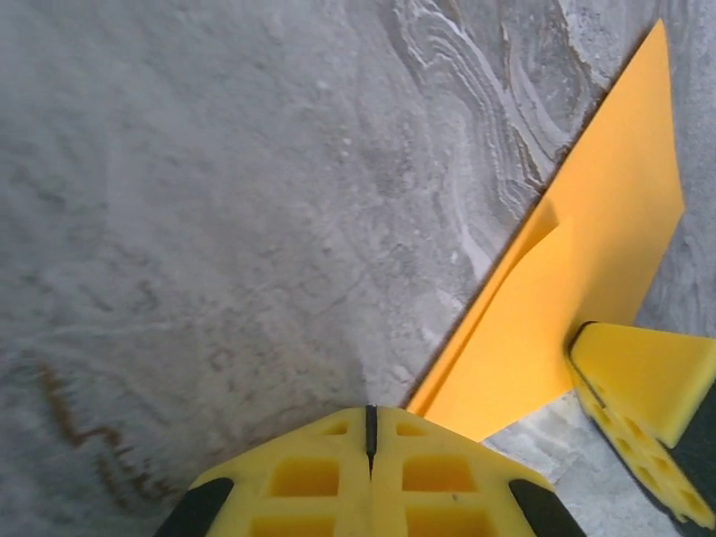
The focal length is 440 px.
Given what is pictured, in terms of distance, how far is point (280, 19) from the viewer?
70 millimetres

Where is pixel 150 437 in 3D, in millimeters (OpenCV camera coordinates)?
(-33, 26, 67)

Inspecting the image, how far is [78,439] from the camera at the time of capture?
2.38 inches

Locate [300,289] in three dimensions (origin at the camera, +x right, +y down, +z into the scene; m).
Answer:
(-0.011, 0.004, 0.080)

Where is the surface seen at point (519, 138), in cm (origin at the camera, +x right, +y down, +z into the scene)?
(4.2, -3.5, 11.7)

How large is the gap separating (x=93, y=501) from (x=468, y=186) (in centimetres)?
9.4

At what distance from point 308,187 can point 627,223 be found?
0.15 m

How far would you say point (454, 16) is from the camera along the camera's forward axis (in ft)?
0.31

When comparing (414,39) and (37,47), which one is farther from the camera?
(414,39)

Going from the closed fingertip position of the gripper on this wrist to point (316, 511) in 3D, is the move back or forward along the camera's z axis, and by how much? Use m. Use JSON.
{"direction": "back", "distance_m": 0.034}

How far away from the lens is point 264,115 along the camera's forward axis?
7.1 centimetres

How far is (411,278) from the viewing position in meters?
0.10

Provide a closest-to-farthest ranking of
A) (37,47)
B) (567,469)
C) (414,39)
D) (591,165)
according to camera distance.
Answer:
(37,47) → (414,39) → (591,165) → (567,469)

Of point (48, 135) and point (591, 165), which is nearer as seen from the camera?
point (48, 135)

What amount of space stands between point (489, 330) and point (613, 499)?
0.16 meters

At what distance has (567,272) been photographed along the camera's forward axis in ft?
0.47

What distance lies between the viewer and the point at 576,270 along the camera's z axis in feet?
0.49

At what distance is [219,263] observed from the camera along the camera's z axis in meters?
0.07

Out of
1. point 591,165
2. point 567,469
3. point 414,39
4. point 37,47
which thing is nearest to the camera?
point 37,47

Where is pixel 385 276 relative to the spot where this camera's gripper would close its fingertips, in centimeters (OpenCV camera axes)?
(0.3, -3.3, 0.0)

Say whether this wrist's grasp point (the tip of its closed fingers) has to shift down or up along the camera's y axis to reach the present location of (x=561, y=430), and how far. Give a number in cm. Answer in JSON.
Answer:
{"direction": "down", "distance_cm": 2.4}

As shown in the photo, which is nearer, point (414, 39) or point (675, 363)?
point (414, 39)

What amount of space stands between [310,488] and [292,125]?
61 millimetres

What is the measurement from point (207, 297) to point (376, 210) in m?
0.04

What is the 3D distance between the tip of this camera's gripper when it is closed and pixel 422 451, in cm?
2.3

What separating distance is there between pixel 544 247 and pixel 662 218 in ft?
0.34

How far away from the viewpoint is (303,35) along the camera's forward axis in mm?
73
